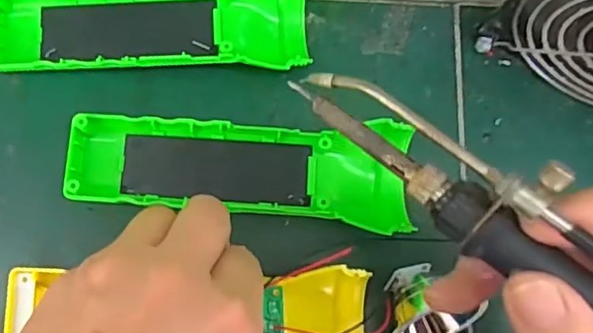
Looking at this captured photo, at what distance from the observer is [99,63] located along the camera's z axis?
26.9cm

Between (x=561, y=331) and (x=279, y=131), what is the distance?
0.142 meters

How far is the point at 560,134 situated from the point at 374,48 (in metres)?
0.104

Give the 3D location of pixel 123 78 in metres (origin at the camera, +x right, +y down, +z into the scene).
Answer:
(-0.090, -0.046, 0.282)

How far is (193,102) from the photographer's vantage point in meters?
0.293

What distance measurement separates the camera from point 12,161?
26.7 centimetres

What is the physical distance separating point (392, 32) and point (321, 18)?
38mm

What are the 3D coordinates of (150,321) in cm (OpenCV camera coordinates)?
(-4.4, 4.6, 16.4)

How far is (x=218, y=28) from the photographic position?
28.8cm

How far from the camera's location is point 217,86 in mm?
289

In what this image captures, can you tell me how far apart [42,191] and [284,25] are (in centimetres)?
15.2

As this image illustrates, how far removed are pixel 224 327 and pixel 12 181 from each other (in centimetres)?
16.0

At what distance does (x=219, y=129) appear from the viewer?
27.0 cm

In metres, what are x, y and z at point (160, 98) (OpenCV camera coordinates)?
(-0.072, -0.036, 0.291)

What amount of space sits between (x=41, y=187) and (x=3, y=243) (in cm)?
3.3

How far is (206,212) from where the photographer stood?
21.7cm

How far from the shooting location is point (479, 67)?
0.317 metres

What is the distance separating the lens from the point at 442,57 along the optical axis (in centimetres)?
31.6
